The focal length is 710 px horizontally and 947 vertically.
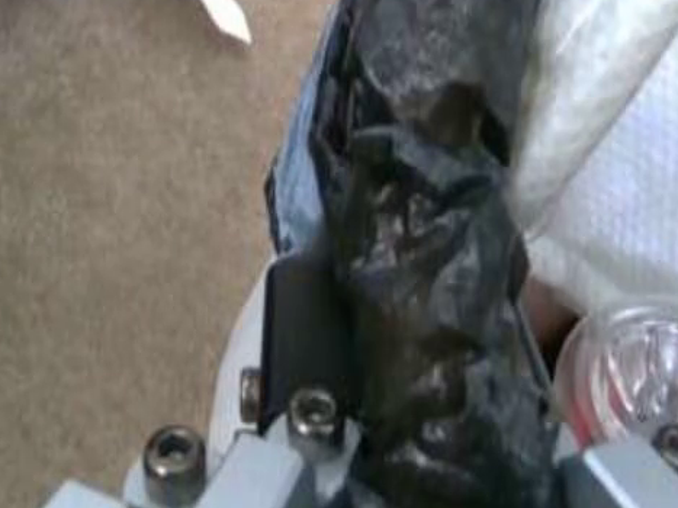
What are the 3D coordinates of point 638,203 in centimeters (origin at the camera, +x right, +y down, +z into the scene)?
(7.7, -1.0, 18.7)

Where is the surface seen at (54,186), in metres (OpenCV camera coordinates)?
(-0.187, -0.033, 0.456)

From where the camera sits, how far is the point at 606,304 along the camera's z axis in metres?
0.190

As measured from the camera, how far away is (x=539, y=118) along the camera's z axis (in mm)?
109

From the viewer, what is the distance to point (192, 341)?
0.440 m

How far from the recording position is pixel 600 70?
10.6 centimetres

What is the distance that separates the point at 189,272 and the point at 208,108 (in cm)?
10.2

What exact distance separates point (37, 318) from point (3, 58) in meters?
0.154

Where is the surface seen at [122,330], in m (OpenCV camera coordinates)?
(-0.134, 0.035, 0.432)

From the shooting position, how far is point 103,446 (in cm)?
40.4

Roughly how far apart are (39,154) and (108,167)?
0.146 ft

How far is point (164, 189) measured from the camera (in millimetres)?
476

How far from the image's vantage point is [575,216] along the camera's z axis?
0.195m

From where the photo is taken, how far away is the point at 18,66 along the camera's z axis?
483 mm

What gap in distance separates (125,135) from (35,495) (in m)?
0.190

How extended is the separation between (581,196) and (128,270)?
0.324 m

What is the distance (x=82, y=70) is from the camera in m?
0.495
